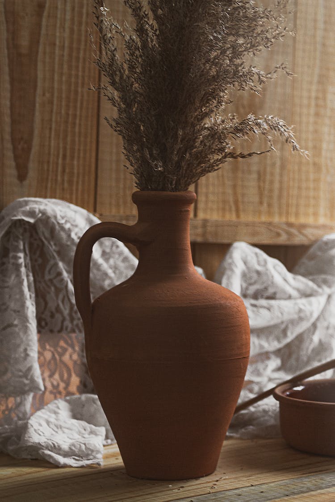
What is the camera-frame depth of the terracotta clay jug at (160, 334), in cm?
122.8
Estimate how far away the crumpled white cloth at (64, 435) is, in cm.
133.9
